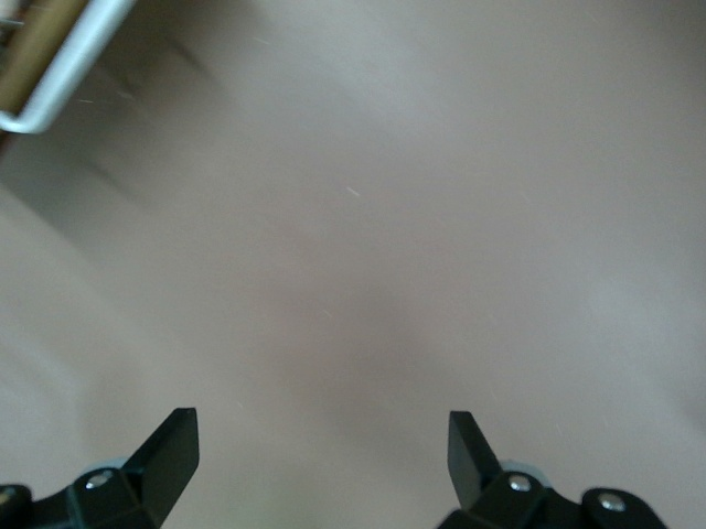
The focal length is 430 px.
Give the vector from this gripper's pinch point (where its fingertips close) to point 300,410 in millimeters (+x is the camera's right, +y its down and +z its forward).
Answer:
(-61, 127, 388)

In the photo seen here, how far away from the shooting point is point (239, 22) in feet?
1.501

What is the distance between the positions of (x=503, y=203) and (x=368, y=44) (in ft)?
0.742

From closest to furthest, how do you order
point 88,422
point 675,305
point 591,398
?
point 675,305
point 591,398
point 88,422

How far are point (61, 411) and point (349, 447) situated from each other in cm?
39.7

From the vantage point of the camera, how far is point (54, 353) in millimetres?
560

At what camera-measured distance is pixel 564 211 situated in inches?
18.65

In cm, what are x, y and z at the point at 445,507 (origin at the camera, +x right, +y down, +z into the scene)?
(11.9, 32.3, 56.7)

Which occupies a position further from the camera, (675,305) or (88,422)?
(88,422)

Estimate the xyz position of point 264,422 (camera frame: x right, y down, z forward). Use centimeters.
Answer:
(-12.1, 20.6, 56.0)

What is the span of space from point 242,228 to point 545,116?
361mm

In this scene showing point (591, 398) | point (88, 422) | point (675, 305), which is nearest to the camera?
point (675, 305)

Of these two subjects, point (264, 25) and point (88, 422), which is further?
point (88, 422)

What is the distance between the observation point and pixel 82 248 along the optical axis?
525mm

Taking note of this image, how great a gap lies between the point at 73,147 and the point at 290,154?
260mm

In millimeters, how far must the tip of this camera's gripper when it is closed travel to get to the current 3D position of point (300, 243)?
356

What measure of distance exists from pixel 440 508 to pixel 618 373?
288 mm

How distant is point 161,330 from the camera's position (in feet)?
1.778

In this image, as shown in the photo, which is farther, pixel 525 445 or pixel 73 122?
pixel 525 445

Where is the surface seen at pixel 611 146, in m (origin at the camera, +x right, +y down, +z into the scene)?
(0.276, -0.130, 0.456)

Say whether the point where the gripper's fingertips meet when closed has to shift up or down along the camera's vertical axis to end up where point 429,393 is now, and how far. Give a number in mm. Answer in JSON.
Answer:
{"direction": "down", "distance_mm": 100}

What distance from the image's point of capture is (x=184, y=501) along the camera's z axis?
59.6 cm

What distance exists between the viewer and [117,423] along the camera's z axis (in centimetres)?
57.7

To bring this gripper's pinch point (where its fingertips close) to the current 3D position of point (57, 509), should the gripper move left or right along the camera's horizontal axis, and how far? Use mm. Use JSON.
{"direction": "left", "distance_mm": 61}

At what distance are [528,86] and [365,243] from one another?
0.796ft

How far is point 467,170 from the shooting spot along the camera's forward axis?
0.472 metres

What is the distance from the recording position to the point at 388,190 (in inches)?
19.04
